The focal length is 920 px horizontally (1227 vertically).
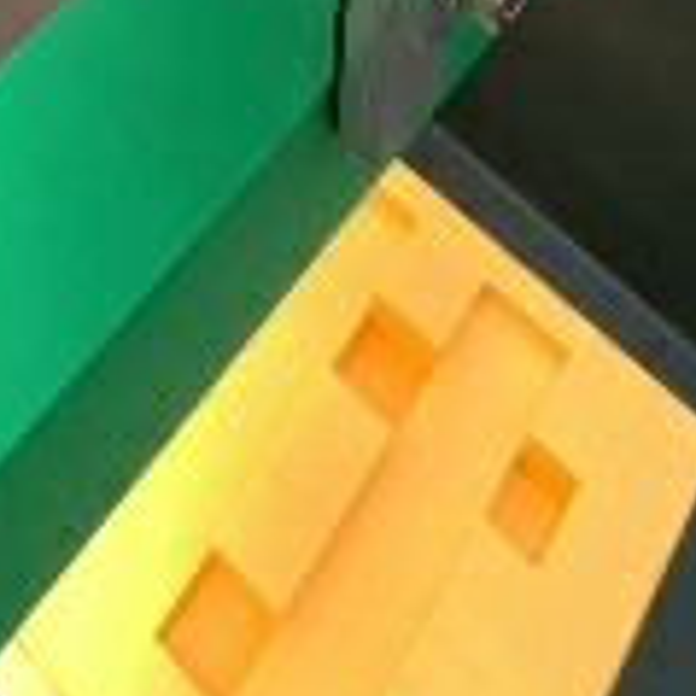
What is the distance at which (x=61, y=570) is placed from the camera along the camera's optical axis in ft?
0.46

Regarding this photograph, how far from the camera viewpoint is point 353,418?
1.185 ft

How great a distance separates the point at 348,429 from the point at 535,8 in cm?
16.0

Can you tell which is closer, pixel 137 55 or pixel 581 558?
pixel 137 55

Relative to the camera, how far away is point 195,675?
346 mm

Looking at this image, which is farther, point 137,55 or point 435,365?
point 435,365

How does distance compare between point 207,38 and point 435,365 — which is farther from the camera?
point 435,365

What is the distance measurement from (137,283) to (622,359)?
0.965 ft

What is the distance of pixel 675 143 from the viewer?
15.39 inches

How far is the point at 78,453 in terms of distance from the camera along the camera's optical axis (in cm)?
12.6

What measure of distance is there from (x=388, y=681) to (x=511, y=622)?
46mm

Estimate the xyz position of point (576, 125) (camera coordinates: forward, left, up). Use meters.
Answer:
(0.419, -0.102, 0.076)

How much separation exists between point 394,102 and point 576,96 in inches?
11.76

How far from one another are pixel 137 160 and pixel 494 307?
0.918 feet

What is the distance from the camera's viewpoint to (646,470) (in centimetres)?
36.7

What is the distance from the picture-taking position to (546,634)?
34.2 cm

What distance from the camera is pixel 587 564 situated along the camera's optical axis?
1.154 ft

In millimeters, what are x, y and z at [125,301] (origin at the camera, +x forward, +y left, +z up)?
(120, 30, 5)

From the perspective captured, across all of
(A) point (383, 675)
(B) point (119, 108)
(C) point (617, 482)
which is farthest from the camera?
(C) point (617, 482)

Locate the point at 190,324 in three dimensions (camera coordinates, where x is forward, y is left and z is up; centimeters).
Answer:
(13.6, 2.4, 0.3)

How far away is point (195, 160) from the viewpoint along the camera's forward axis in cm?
13.0

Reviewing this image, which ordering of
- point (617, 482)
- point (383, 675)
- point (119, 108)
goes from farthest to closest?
point (617, 482)
point (383, 675)
point (119, 108)

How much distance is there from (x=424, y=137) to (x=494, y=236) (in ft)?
0.18
